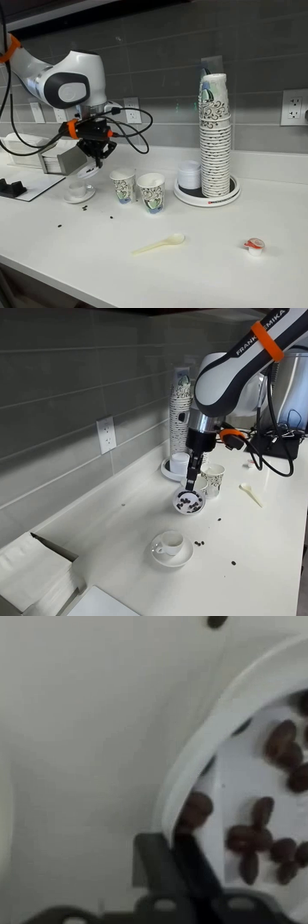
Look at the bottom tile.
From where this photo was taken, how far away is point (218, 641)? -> 30.7cm
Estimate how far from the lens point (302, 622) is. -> 31.6cm
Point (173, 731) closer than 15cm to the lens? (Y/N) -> N
